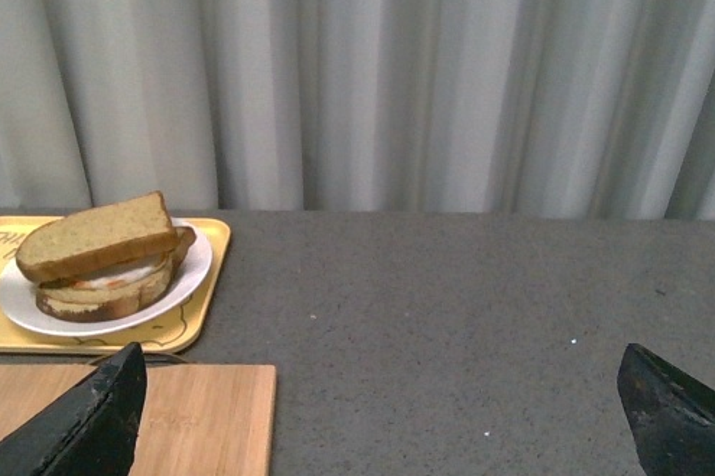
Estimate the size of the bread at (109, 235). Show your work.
Physical span: about 13.7 cm
Edge pixels: (17, 260), (170, 219)
Span in the image = sqrt((170 - 17)^2 + (260 - 219)^2) = 158 px
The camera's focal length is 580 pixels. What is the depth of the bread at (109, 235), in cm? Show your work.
Depth = focal length * physical span / span in the image = 580 * 13.7 / 158 = 50.3 cm
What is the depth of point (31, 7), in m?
0.61
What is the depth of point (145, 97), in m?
0.65
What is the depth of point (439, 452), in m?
0.42
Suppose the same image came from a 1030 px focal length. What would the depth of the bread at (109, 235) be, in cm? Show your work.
Depth = focal length * physical span / span in the image = 1030 * 13.7 / 158 = 89.3 cm
